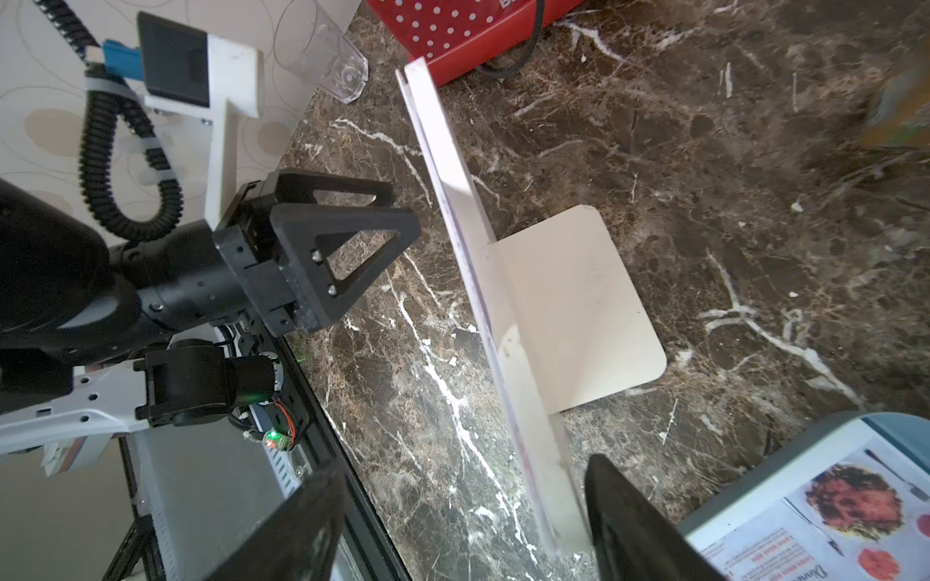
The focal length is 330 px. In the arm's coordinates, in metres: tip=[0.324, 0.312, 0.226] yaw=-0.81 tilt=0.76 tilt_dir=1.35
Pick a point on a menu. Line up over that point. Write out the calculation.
Menu: at (847, 527)
Where the gripper would land: (579, 387)
Error right in the image ≈ 0.153 m
Error up in the image ≈ -0.067 m
Image right, in the arm's axes = (cos(yaw), sin(yaw)) = (cos(-0.81), sin(-0.81)) = (0.689, -0.724)
Image up, in the arm's axes = (-sin(yaw), cos(yaw)) = (0.724, 0.689)
Move = error right * image right + error up * image up = 0.153 * (0.689, -0.724) + (-0.067) * (0.724, 0.689) = (0.057, -0.157) m
Goal = tip + move = (0.324, 0.312) + (0.057, -0.157) = (0.381, 0.155) m
Distance to move = sqrt(0.057^2 + (-0.157)^2) = 0.167 m
Lined up before the move (within 0.02 m)? 0.167 >= 0.02, so no
